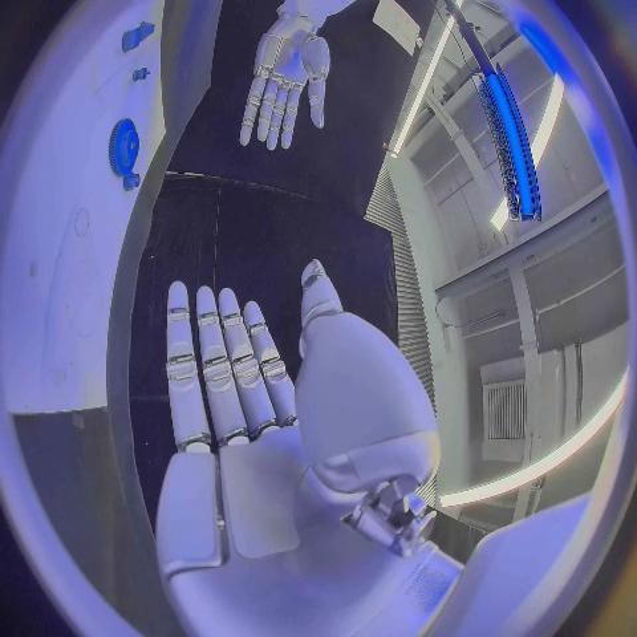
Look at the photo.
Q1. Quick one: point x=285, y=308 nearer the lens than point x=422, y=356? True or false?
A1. true

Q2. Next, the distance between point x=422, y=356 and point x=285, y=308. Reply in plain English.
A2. The direct distance between point x=422, y=356 and point x=285, y=308 works out to 1224 mm.

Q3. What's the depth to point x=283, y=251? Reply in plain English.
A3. The z-distance from the camera to point x=283, y=251 is 879 mm.

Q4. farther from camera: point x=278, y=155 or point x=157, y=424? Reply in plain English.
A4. Of the two, point x=278, y=155 and point x=157, y=424, the farther is point x=278, y=155.

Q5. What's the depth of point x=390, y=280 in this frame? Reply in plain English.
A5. The estimated depth of point x=390, y=280 from the camera is 1179 mm.

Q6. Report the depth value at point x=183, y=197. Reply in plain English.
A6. In camera coordinates, point x=183, y=197 has a depth of 702 mm.

